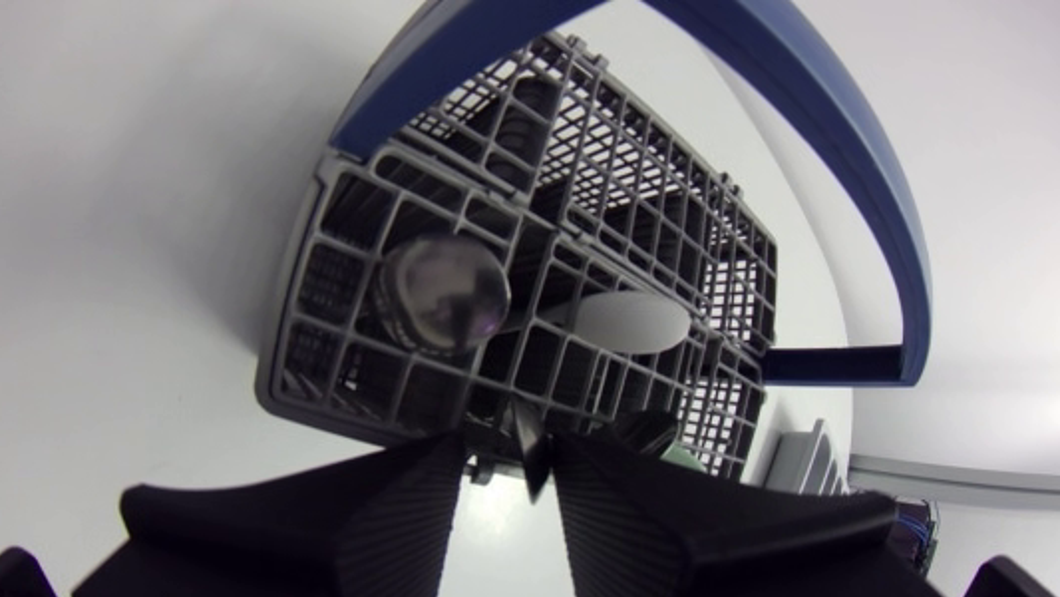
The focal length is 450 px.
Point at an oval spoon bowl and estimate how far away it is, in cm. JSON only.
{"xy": [631, 317], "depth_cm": 12.4}
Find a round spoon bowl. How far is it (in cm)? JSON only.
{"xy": [448, 295], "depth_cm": 9.9}
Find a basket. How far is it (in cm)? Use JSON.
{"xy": [547, 219], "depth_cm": 13.3}
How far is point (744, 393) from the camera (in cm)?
19.8
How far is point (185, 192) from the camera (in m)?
0.171
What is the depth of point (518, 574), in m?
0.268
